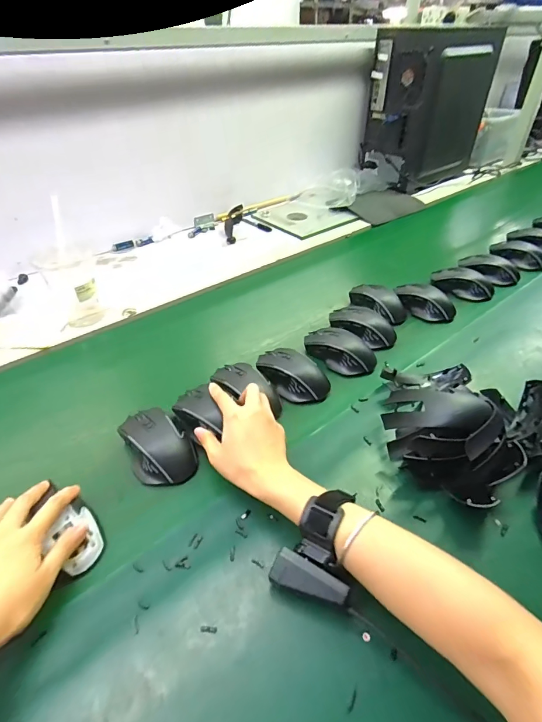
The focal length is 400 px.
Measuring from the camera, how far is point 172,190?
0.946 m

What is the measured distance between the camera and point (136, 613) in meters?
0.359

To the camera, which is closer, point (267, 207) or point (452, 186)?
point (267, 207)

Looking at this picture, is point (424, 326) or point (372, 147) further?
point (372, 147)

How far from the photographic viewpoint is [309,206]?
1.105 m

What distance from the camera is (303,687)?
31.8 cm

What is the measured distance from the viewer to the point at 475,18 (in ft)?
4.196

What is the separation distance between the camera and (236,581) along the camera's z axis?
0.375m

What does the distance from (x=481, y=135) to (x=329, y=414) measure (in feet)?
4.349

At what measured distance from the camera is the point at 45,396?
79.7 cm

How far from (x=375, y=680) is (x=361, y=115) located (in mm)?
1266

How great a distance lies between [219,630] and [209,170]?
3.107ft

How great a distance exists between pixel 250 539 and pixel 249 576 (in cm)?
3.6

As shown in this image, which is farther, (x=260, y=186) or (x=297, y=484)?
(x=260, y=186)

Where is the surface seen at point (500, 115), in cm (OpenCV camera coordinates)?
(76.8, -82.5, 133.6)

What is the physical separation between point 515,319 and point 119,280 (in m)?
0.757

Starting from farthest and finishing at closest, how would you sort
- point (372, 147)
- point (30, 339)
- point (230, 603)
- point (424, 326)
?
point (372, 147), point (424, 326), point (30, 339), point (230, 603)

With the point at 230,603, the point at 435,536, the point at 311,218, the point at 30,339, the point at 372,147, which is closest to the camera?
the point at 230,603

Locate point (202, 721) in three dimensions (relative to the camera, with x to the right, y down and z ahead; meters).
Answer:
(-0.051, 0.273, 0.302)

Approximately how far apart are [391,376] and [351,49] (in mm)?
899

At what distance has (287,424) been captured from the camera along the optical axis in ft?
1.761

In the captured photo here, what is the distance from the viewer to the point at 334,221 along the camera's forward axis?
1037 millimetres

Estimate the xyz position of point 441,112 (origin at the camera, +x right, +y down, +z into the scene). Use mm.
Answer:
(449, -657, 1052)
